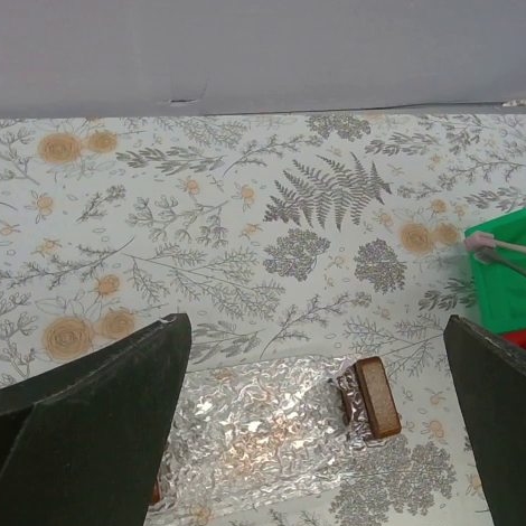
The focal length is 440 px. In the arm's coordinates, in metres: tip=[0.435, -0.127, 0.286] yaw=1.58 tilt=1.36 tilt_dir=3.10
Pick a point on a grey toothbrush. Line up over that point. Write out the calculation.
Grey toothbrush: at (486, 256)
Where the gripper would land: (249, 429)
Error right in the picture ≈ 0.220 m
Error up in the picture ≈ 0.169 m
Picture right, in the arm's axes = (cos(yaw), sin(yaw)) = (cos(1.58), sin(1.58)) = (-0.009, 1.000)
Picture up, in the arm's axes = (-sin(yaw), cos(yaw)) = (-1.000, -0.009)
Move = error right · picture right + error up · picture up = 0.220 · (-0.009, 1.000) + 0.169 · (-1.000, -0.009) = (-0.171, 0.218) m
Goal = tip + move = (0.435, -0.127) + (-0.171, 0.218) = (0.264, 0.091) m
Distance to move = √((-0.171)² + 0.218²) = 0.277 m
Lined up before moving (within 0.02 m)? 0.277 ≥ 0.02, so no
